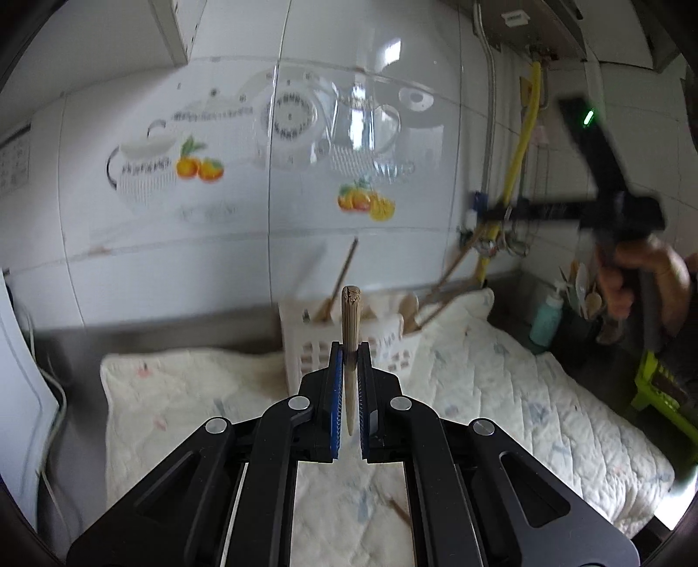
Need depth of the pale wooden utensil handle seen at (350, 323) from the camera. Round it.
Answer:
Depth: 12 centimeters.
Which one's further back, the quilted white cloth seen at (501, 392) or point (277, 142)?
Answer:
The quilted white cloth seen at (501, 392).
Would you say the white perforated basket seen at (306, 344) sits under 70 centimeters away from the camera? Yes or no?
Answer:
yes
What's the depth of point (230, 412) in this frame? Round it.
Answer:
It's about 32 centimeters away.
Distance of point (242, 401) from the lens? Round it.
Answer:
Around 34 centimeters.
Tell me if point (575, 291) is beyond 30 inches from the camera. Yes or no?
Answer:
no
